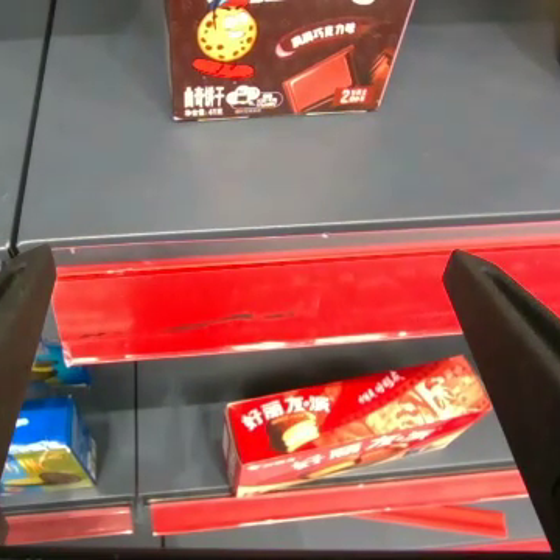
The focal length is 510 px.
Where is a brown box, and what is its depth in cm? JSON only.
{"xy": [273, 56], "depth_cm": 19.3}
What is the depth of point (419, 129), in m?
0.21
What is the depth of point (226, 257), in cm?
17.9
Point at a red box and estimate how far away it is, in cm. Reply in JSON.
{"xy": [307, 433], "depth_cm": 44.1}
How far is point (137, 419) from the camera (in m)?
0.55
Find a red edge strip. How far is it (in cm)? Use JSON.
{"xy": [182, 515], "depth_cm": 50.6}
